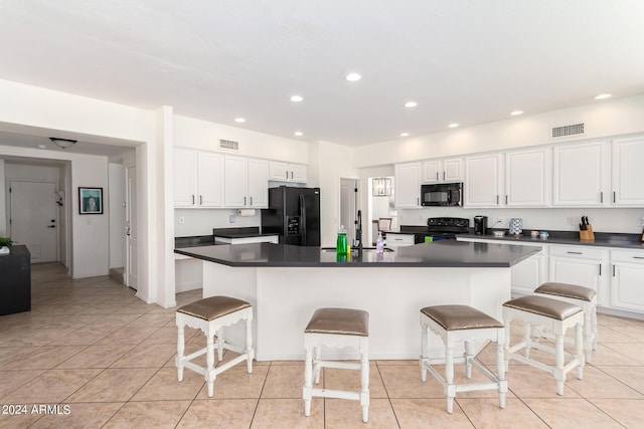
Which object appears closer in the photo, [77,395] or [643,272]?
[77,395]

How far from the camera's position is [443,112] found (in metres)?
4.37

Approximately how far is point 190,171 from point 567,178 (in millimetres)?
5143

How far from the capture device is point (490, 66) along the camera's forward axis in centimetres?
298

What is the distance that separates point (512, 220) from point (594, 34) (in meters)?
3.02

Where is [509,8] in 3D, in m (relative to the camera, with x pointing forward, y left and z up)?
(2.12, -1.22, 1.35)

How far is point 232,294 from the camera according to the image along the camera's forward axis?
115 inches

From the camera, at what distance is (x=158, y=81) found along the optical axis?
3326 millimetres

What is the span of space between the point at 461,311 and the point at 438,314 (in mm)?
163

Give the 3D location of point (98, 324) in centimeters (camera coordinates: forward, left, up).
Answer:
(368, 254, -124)

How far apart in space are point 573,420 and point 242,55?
3501 millimetres

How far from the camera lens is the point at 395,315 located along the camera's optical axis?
2.73 meters

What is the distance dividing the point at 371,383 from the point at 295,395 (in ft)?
1.87

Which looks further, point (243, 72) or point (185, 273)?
point (185, 273)

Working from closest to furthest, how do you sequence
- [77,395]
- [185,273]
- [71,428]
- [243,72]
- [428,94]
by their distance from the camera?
[71,428], [77,395], [243,72], [428,94], [185,273]

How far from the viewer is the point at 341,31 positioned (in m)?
2.38

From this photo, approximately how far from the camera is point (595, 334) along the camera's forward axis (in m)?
2.84

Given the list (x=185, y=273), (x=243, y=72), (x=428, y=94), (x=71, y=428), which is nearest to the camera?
(x=71, y=428)

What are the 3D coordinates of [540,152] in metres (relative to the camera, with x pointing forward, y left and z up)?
(4.49, -3.03, 0.86)

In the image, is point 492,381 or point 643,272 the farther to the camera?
point 643,272

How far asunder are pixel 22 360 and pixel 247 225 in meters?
3.44

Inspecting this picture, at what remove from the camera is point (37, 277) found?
20.2 feet

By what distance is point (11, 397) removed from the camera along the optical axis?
222cm
